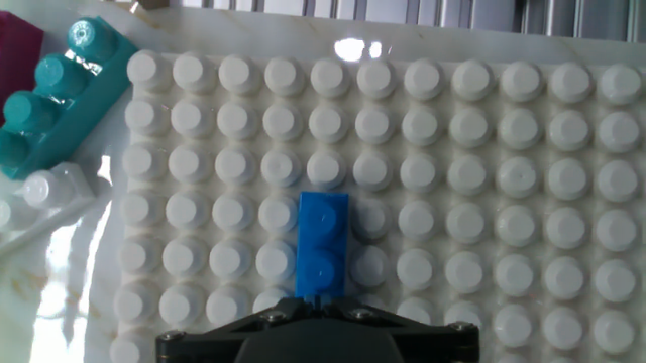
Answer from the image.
- Under 150 millimetres from the camera, point 354,30? Yes or no?
- No.
- Under 500 millimetres from the camera, point 450,263? Yes or no?
- Yes.
- Under 740 millimetres from the camera, point 253,207? Yes or no?
- Yes.
- Under 200 millimetres from the camera, point 201,161? Yes or no?
- No.
- Under 100 millimetres from the camera, point 603,251? Yes or no?
- No.
- Under 520 millimetres from the camera, point 385,186? Yes or no?
- Yes.
